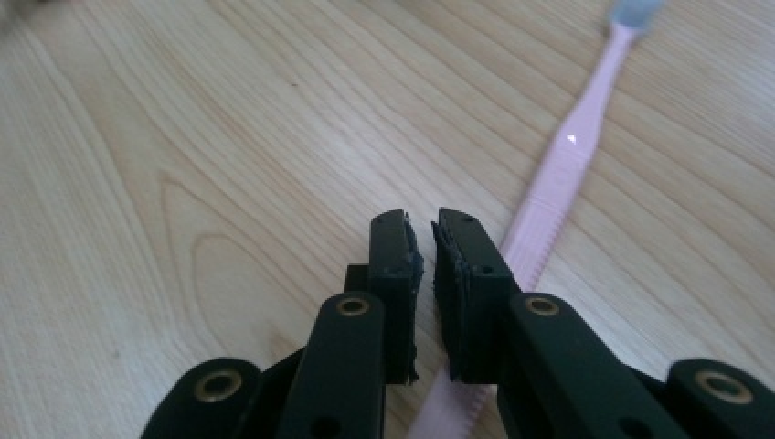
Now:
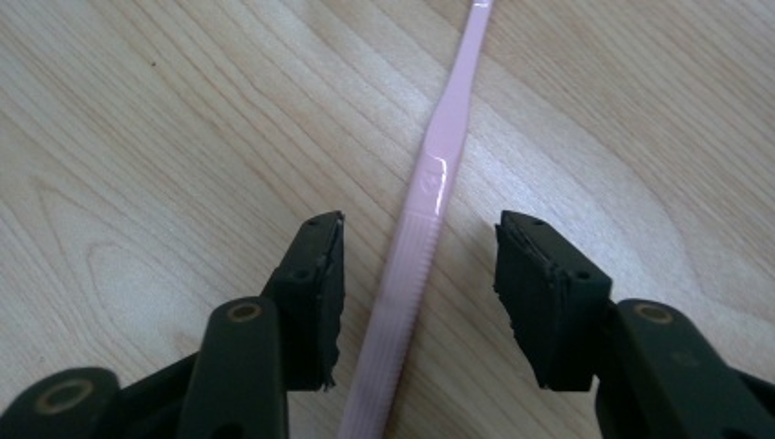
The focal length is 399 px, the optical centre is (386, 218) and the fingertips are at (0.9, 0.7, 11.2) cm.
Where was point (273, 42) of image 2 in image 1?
[407, 72]
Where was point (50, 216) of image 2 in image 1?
[166, 207]
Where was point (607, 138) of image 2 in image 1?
[752, 157]
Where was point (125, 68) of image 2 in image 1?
[267, 87]
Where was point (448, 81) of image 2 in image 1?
[577, 104]
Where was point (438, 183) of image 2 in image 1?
[567, 178]
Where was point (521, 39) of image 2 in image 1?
[646, 75]
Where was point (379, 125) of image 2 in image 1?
[507, 138]
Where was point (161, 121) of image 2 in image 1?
[294, 129]
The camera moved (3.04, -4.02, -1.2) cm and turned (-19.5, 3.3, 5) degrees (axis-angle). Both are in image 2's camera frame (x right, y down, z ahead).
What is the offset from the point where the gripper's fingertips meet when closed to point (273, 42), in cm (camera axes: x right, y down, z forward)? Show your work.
In image 1: (407, 72)
Lens distortion: small
Corrected for the turn = (407, 72) rotated by (19.5, -3.3, -5) degrees = (363, -112)
Disparity in y = -112 - 42 = -154 px
Pixels from centre = -112 - 218 = -330 px
Depth = (focal length * move down - pixels from centre * move ahead) / disparity = (399 * (-4.02) - (-330) * (-1.2)) / (-154) = (-1603.98 - 396) / (-154) = -1999.98 / (-154) = 13.0 cm
Right of the camera = (x - centre x) * depth / focal length = (273 - 386) * 13.0 / 399 = -3.7 cm
Down from the camera = (y - centre y) * depth / focal length = (42 - 218) * 13.0 / 399 = -5.7 cm
From the fingertips = (right, down, depth) - fingertips = (-3.7, -5.7, 13.0) - (0.9, 0.7, 11.2) = (-4.6, -6.4, 1.8) cm
Between the fingers? no
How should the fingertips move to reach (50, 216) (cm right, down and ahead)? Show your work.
In image 1: (166, 207)
Lens distortion: small
Corrected for the turn = (166, 207) rotated by (19.5, -3.3, -5) degrees = (113, 84)
Disparity in y = 84 - 216 = -132 px
Pixels from centre = 84 - 218 = -134 px
Depth = (focal length * move down - pixels from centre * move ahead) / disparity = (399 * (-4.02) - (-134) * (-1.2)) / (-132) = (-1603.98 - 160.8) / (-132) = -1764.78 / (-132) = 13.4 cm
Right of the camera ≈ -11.5 cm
Down from the camera ≈ -0.1 cm
From the fingertips = (right, down, depth) - fingertips = (-11.5, -0.1, 13.4) - (0.9, 0.7, 11.2) = (-12.4, -0.8, 2.2) cm
Between the fingers? no
